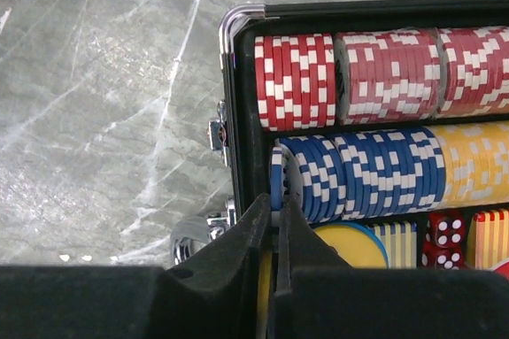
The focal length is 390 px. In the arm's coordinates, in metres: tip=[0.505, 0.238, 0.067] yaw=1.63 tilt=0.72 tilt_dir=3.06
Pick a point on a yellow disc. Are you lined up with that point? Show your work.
Yellow disc: at (353, 241)
Spot straight below the gripper: (268, 175)
Gap right in the picture: about 0.036 m
Gap up in the picture: about -0.024 m
Picture right, in the arm's axes = (cos(yaw), sin(yaw)) = (cos(1.63), sin(1.63)) = (-0.059, 0.998)
Picture up, in the arm's axes = (-sin(yaw), cos(yaw)) = (-0.998, -0.059)
Move = gap right * picture right + gap up * picture up = 0.036 * (-0.059, 0.998) + (-0.024) * (-0.998, -0.059) = (0.022, 0.037) m
Goal = tip + move = (0.505, 0.238) + (0.022, 0.037) = (0.527, 0.275) m
Length of the move = sqrt(0.022^2 + 0.037^2) = 0.043 m
Lined up (within 0.02 m)? 0.043 >= 0.02, so no
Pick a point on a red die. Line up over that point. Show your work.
Red die: at (447, 229)
Spot straight below the gripper: (268, 175)
Gap right in the picture: about 0.088 m
Gap up in the picture: about -0.025 m
Picture right, in the arm's axes = (cos(yaw), sin(yaw)) = (cos(1.63), sin(1.63)) = (-0.059, 0.998)
Picture up, in the arm's axes = (-sin(yaw), cos(yaw)) = (-0.998, -0.059)
Move = gap right * picture right + gap up * picture up = 0.088 * (-0.059, 0.998) + (-0.025) * (-0.998, -0.059) = (0.020, 0.089) m
Goal = tip + move = (0.505, 0.238) + (0.020, 0.089) = (0.525, 0.327) m
Length of the move = sqrt(0.020^2 + 0.089^2) = 0.091 m
Lined up before moving (within 0.02 m)? 0.091 >= 0.02, so no
